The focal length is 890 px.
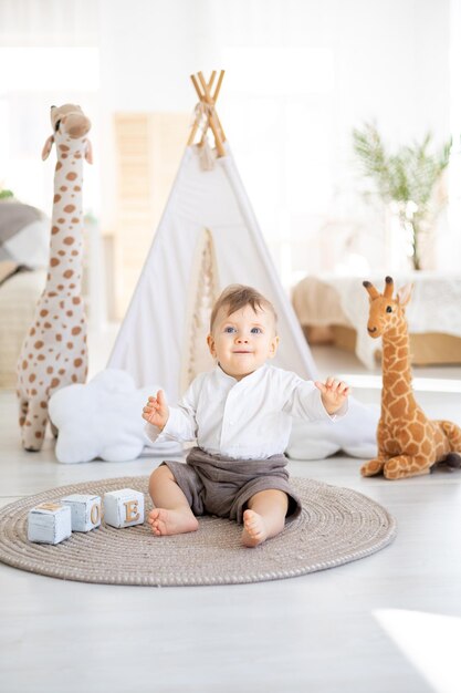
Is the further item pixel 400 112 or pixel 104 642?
pixel 400 112

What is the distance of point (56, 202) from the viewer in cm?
288

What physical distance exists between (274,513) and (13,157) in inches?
246

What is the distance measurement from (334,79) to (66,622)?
6.87m

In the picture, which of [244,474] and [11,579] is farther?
[244,474]

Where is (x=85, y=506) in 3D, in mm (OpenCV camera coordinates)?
(-296, 326, 1819)

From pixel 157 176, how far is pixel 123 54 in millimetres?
1077

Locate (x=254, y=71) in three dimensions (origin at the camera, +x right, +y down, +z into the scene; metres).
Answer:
(0.21, -2.33, 7.55)

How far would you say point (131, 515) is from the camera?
188cm

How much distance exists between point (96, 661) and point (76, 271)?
177 cm

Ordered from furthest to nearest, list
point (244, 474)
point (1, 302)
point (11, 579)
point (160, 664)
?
point (1, 302) > point (244, 474) > point (11, 579) > point (160, 664)

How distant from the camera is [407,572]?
1.63m

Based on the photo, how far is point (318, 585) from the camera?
61.7 inches

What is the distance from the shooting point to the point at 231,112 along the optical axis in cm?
755

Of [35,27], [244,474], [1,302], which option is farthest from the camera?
[35,27]

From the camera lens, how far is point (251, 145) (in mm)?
7605

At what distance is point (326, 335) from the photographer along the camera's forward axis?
20.1 ft

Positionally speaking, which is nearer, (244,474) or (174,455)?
(244,474)

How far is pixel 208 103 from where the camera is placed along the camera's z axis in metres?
2.97

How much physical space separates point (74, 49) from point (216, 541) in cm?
642

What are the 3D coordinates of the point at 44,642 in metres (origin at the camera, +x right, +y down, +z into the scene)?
(-0.28, 0.45, 1.34)

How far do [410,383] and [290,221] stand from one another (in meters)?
5.40

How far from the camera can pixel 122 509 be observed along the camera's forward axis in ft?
6.12
